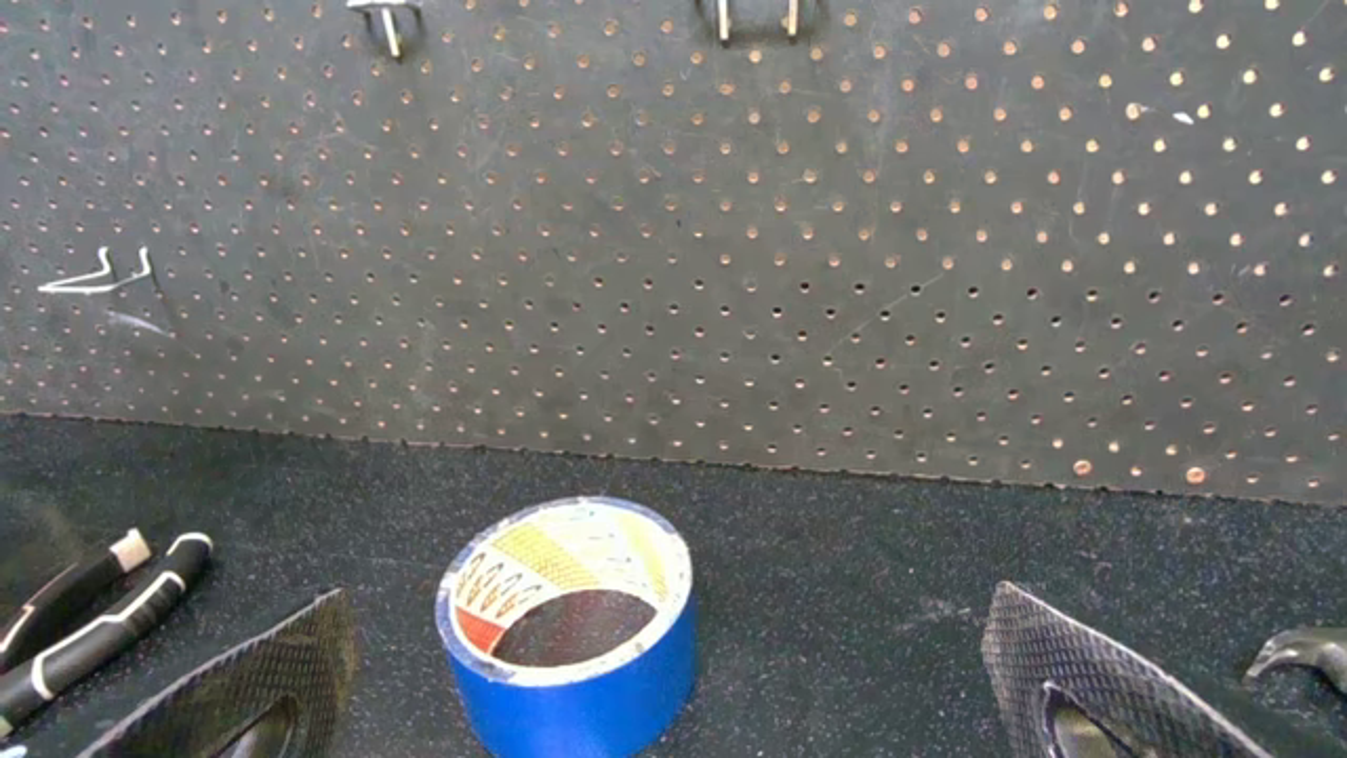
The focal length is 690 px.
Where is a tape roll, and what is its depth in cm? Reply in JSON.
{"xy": [563, 601], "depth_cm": 30.3}
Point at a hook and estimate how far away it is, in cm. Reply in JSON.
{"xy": [57, 287], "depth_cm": 40.4}
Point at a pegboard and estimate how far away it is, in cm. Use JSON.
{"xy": [922, 241], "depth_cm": 31.2}
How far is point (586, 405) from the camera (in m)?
0.38
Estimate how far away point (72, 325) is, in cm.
42.6
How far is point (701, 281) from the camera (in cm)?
34.0
